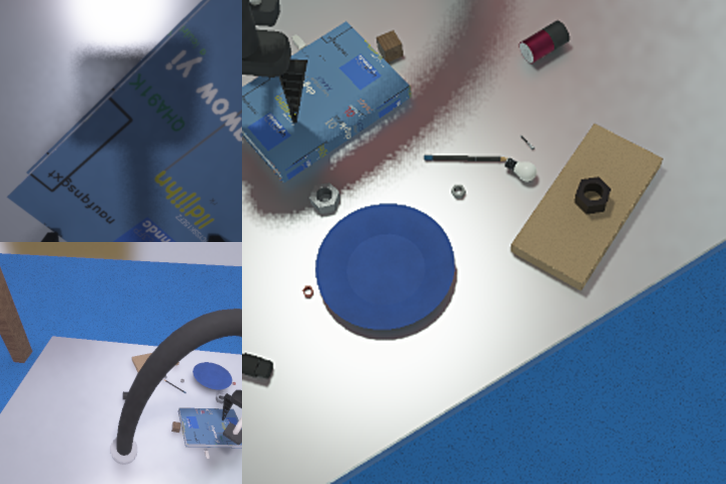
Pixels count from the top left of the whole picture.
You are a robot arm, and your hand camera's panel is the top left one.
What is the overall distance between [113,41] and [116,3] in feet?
0.052

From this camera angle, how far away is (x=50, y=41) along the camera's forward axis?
0.101 meters

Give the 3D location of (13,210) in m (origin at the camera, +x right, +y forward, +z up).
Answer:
(-0.070, 0.134, -0.058)

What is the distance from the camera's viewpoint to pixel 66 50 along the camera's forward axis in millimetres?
102

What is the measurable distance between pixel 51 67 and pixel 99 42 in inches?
1.07

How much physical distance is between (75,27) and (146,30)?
3.4cm

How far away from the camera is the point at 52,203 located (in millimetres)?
104

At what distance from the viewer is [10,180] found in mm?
127

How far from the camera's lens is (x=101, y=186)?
10.0 centimetres

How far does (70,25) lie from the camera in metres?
0.098

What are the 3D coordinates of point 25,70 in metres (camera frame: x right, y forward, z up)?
(-0.048, 0.105, 0.026)

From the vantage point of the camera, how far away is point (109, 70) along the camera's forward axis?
0.344 ft

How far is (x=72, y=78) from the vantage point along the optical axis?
0.349ft

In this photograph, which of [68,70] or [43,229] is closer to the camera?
[68,70]
